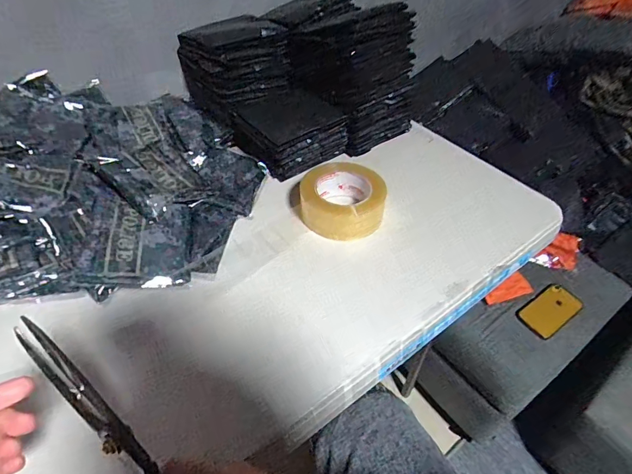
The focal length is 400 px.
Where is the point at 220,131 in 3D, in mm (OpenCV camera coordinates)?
(-161, -178, 674)

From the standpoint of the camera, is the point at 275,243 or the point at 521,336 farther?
the point at 521,336

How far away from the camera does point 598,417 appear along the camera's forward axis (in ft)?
2.697

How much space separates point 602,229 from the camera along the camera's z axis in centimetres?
108.0

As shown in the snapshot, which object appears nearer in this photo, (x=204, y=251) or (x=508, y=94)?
(x=204, y=251)

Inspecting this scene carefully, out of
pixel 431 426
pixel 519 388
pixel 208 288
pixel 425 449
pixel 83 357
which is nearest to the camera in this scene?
pixel 83 357

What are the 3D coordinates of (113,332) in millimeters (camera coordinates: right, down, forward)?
(-232, 110, 455)

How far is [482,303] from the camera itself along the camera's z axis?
87.8 cm

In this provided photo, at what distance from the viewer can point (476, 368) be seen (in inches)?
34.20

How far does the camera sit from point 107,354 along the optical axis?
17.18 inches

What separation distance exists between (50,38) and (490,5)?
1.008 meters

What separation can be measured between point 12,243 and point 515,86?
120.2cm

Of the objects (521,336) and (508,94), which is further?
(508,94)

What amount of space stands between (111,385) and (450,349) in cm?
72.1

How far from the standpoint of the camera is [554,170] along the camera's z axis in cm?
107.7

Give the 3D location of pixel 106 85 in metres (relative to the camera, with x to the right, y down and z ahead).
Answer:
(-0.353, -0.255, 0.670)

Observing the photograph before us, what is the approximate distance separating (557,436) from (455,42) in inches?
40.66

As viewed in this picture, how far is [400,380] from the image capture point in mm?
1172

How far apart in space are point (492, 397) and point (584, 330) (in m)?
0.267

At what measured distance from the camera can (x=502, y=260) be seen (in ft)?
1.811

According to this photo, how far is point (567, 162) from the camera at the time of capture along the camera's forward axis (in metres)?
1.032

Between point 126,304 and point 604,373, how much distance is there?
992 millimetres

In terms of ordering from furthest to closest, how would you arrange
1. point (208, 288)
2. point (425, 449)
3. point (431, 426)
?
point (431, 426)
point (425, 449)
point (208, 288)
